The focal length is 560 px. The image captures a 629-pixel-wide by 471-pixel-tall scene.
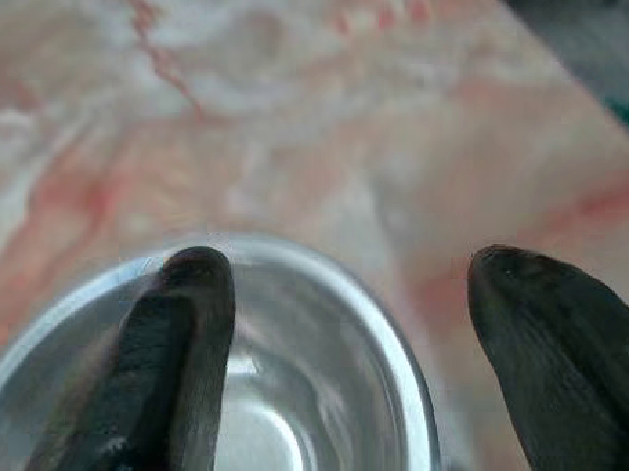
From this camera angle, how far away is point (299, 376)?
16.9 cm

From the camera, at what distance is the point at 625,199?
0.671 feet

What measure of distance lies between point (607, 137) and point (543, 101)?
31 millimetres

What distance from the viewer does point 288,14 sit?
324 mm

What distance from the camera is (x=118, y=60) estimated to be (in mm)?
328

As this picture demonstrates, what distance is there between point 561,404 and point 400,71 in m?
0.23

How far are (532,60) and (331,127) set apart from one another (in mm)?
100

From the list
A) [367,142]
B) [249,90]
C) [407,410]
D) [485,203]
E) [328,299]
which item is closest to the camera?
[407,410]

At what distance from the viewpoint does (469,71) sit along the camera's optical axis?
26.2 cm

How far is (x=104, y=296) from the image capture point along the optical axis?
15.6 centimetres

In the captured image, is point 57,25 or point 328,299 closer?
point 328,299

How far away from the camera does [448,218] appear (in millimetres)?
211

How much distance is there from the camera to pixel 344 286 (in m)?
0.15

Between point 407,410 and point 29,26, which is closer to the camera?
point 407,410

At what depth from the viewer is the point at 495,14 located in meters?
0.29

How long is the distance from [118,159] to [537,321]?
235mm

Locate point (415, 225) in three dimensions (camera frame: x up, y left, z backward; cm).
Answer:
(0.4, -3.8, -21.1)

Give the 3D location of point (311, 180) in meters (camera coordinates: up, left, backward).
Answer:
(0.024, 0.001, -0.236)

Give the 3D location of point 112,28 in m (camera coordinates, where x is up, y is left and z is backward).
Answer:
(0.136, 0.132, -0.354)

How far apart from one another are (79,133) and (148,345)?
0.26 meters

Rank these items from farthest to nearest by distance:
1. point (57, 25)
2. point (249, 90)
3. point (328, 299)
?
point (57, 25) > point (249, 90) > point (328, 299)

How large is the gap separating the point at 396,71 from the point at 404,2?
64 millimetres
